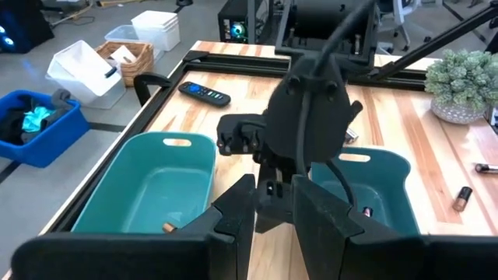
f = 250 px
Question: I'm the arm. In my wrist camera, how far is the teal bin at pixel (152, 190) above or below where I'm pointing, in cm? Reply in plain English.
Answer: Estimate: 16.6 cm down.

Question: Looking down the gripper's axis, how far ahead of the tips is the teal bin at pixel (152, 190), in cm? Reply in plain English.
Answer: About 27.6 cm along the axis.

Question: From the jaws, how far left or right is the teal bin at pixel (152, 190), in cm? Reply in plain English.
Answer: Should be 17.8 cm to the left.

